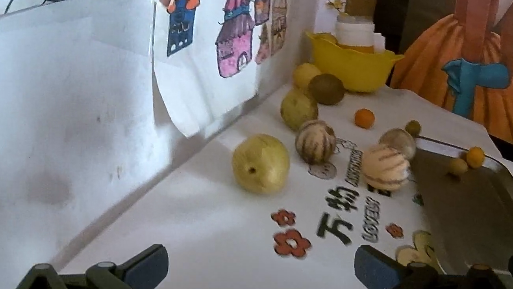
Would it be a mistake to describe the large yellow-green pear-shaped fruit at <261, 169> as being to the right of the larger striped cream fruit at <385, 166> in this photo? yes
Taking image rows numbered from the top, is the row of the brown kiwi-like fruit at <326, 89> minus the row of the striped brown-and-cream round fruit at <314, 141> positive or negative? negative
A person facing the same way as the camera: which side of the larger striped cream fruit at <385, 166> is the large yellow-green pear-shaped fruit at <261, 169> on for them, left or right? left
